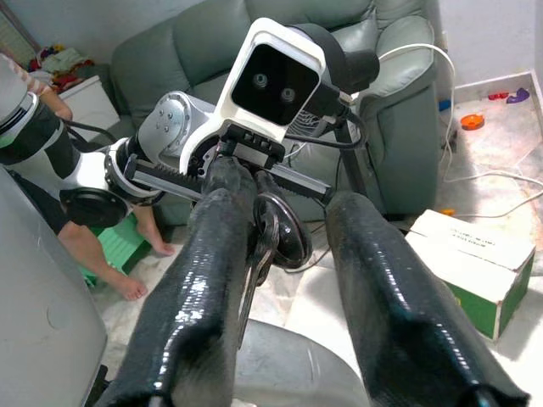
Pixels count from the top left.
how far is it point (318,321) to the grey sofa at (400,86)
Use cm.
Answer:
66.9
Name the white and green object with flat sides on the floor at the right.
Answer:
It is a box.
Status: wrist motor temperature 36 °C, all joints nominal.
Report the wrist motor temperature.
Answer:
The wrist motor temperature is 36 °C.
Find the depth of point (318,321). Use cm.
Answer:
98.7
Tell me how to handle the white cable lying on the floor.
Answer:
Lift it gently without yanking it, since pulling could strain the cable or whatever it is connected to.
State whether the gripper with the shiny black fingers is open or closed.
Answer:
The gripper is open, with a gap between its two fingers.
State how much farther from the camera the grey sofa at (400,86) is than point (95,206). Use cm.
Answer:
47.9
